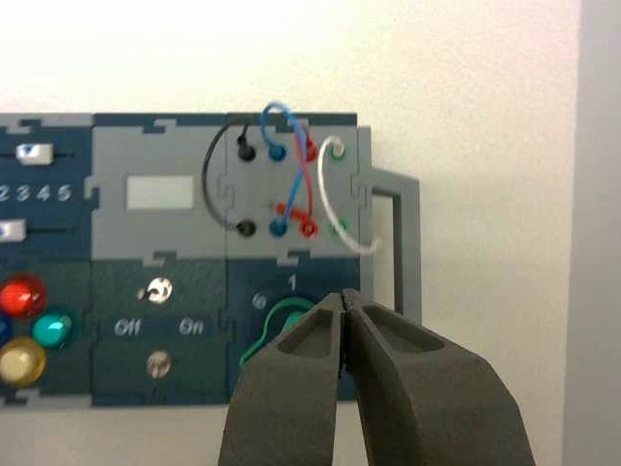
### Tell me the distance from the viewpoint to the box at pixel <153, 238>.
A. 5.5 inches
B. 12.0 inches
B. 12.0 inches

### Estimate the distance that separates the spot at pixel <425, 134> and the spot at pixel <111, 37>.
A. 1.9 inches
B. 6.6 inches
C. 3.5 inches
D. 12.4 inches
D. 12.4 inches

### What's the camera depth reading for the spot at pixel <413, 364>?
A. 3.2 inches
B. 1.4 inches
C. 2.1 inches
A. 3.2 inches

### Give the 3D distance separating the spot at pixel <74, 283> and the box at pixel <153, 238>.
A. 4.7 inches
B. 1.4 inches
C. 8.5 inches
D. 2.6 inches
D. 2.6 inches

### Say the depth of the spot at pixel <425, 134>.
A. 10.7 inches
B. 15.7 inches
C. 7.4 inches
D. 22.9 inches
B. 15.7 inches

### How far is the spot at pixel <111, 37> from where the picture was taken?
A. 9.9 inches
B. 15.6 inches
B. 15.6 inches

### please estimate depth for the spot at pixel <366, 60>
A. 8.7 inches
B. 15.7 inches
B. 15.7 inches

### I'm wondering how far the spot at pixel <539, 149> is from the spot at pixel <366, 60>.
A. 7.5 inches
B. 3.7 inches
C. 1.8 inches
A. 7.5 inches

